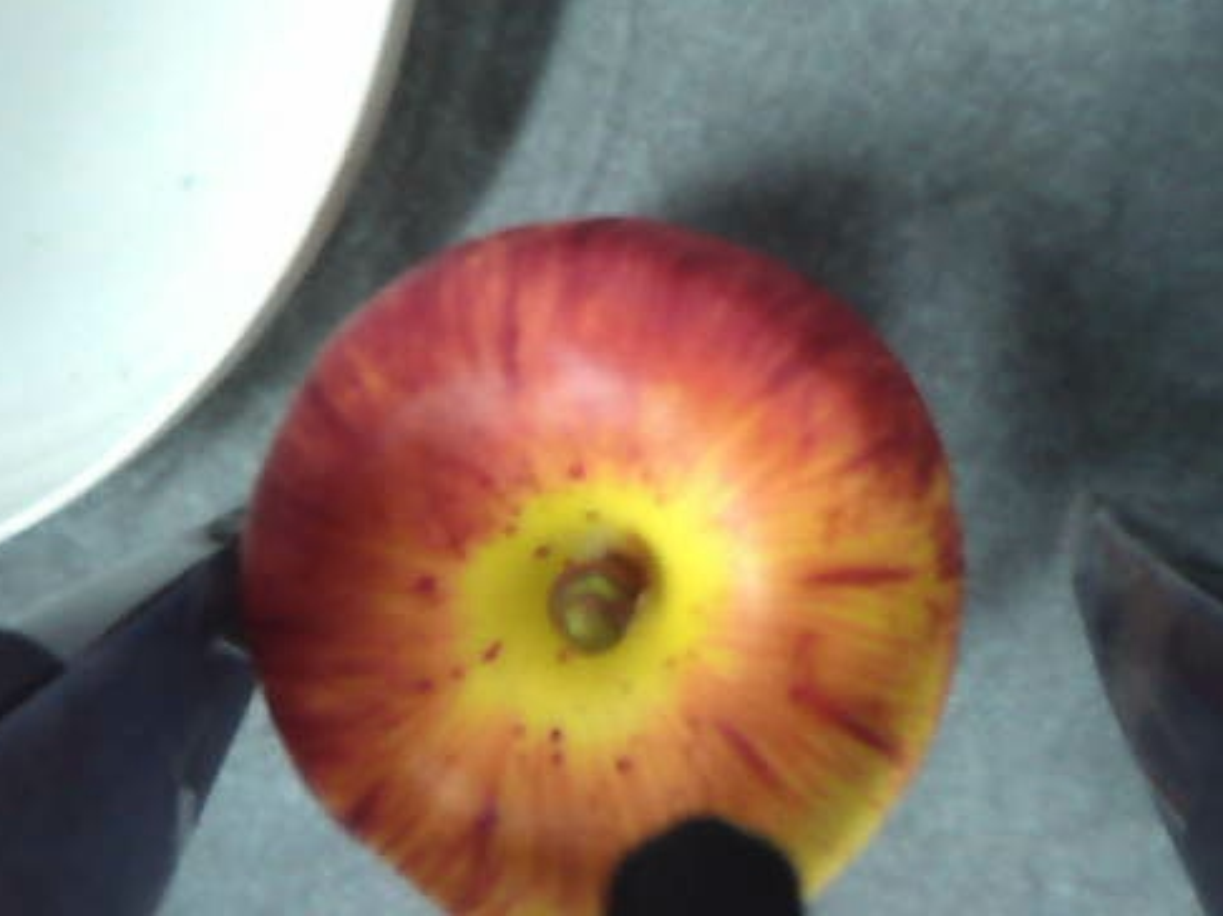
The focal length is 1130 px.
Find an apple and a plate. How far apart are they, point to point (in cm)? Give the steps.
Apple: at (605, 567), depth ≈ 9.9 cm
Plate: at (91, 86), depth ≈ 18.0 cm
Gap in the image plane ≈ 10.4 cm
Depth gap = 18.0 - 9.9 = 8.1 cm
Straight-line distance = √(gap in the image plane² + depth gap²) = √(10.4² + 8.1²) = 13.2 cm
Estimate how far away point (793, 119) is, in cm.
15.8
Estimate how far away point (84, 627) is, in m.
0.096
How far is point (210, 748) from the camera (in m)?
0.112
